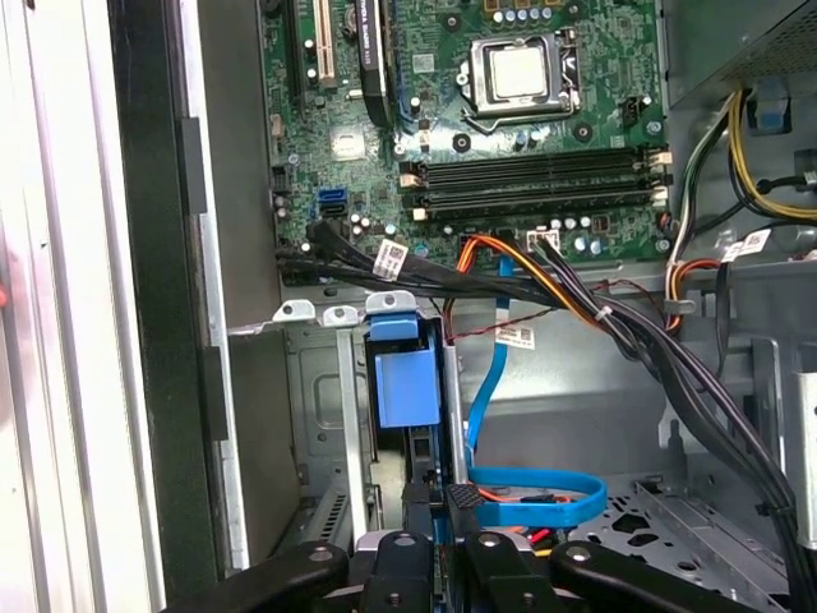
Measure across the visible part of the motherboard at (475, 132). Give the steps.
Physical span ≈ 24.4 cm
Edge pixels: (269, 132), (664, 132)
Span in the image = 664 − 269 = 395 px
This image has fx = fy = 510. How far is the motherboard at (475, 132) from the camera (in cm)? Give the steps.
Distance from the camera = focal length × physical span ÷ span in the image = 510 × 24.4 ÷ 395 = 31.5 cm
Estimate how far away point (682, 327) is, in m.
0.294
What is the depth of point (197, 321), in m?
0.166
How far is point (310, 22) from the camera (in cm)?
30.8
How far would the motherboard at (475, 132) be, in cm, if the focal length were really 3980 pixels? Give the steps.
Distance from the camera = focal length × physical span ÷ span in the image = 3980 × 24.4 ÷ 395 = 245.9 cm
